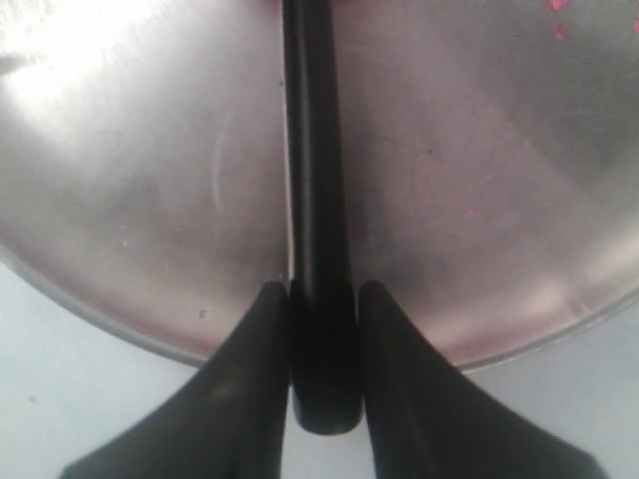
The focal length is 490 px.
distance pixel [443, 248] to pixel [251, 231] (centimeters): 5.5
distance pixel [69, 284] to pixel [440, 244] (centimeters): 10.8
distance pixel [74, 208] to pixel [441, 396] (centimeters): 11.6
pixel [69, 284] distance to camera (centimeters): 14.5
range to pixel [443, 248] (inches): 5.5
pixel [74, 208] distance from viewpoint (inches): 5.6
